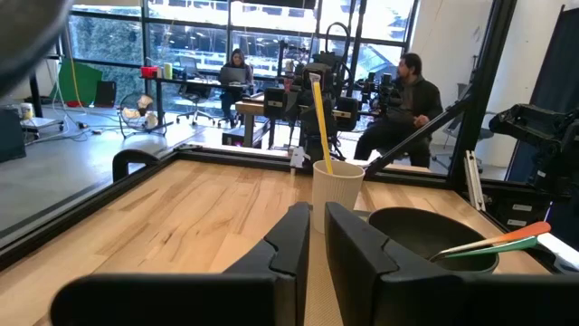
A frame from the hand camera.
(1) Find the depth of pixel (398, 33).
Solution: 13.0 feet
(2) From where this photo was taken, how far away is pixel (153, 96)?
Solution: 13.8 feet
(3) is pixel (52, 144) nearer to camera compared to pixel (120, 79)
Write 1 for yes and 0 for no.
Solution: 1
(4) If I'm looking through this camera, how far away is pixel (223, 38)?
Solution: 13.3 feet
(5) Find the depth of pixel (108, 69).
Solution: 13.8 feet
